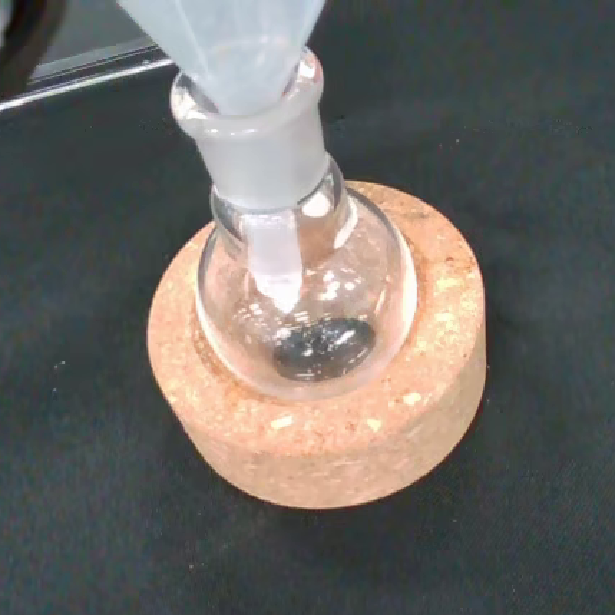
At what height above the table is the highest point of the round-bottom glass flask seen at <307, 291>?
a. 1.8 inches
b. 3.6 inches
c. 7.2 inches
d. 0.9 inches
b
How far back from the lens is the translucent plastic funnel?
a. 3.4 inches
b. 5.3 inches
b
